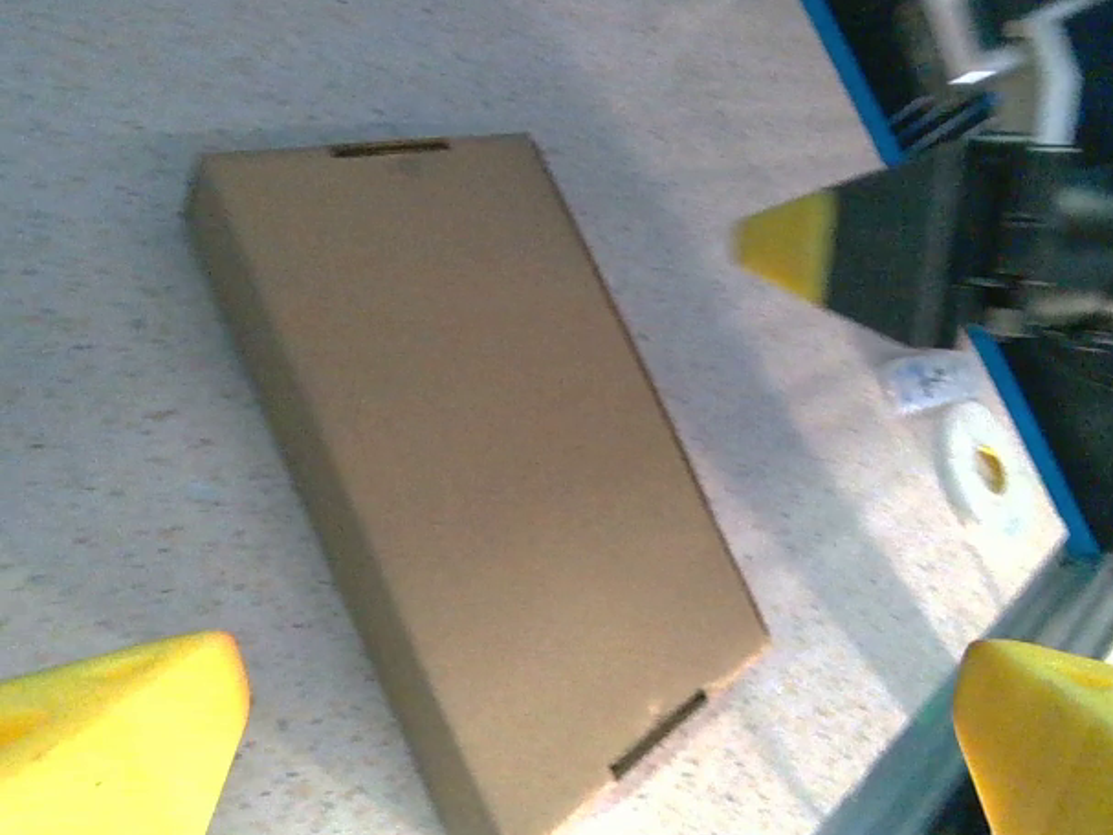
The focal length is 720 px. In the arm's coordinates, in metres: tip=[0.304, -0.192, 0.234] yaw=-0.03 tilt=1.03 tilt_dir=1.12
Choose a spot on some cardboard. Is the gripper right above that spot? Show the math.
Cardboard: pixel (543, 588)
Where the gripper would land: (265, 709)
Error right in the picture ≈ 0.086 m
Error up in the picture ≈ 0.047 m
Picture right, in the arm's axes = (cos(yaw), sin(yaw)) = (cos(-0.03), sin(-0.03)) = (1.000, -0.030)
Picture up, in the arm's axes = (-sin(yaw), cos(yaw)) = (0.030, 1.000)
Move = error right × picture right + error up × picture up = 0.086 × (1.000, -0.030) + 0.047 × (0.030, 1.000) = (0.087, 0.044) m
Goal = tip + move = (0.304, -0.192) + (0.087, 0.044) = (0.391, -0.148) m
Length of the move = √(0.087² + 0.044²) = 0.097 m
Lined up (within 0.02 m)? 0.097 ≥ 0.02, so no
